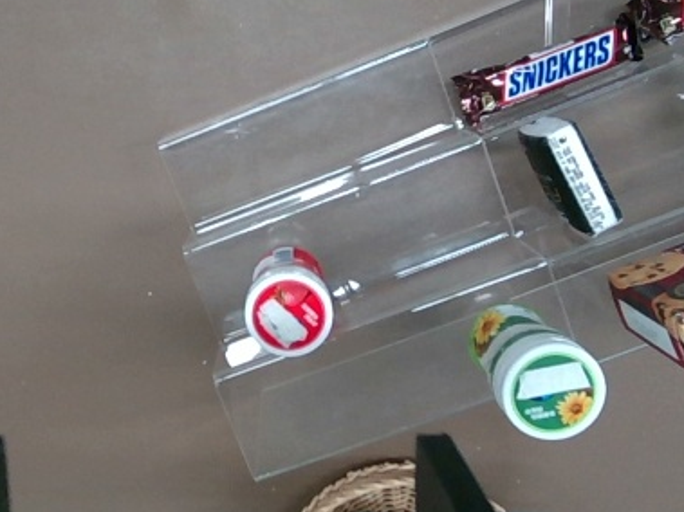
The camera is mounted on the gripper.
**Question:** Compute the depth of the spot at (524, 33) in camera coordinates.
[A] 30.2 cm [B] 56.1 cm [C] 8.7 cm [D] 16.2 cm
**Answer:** B

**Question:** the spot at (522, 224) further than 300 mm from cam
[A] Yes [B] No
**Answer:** A

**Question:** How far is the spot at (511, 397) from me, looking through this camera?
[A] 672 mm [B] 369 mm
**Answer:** B

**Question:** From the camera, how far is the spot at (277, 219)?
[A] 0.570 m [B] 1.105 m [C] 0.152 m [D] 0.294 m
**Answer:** A

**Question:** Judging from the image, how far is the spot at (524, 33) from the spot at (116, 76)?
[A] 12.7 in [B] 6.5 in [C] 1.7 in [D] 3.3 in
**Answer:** A

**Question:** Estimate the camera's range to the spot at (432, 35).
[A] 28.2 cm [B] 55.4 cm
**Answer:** B

